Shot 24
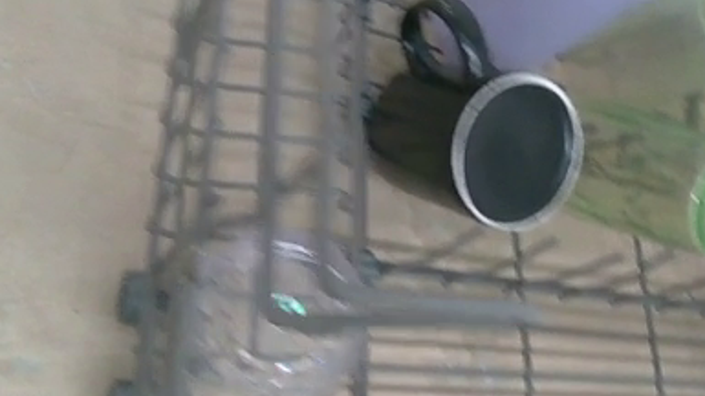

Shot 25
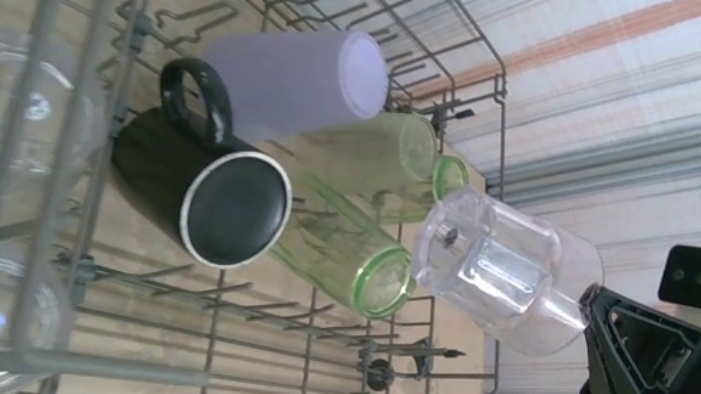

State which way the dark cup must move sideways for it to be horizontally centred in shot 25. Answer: Right.
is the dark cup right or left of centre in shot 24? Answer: Right.
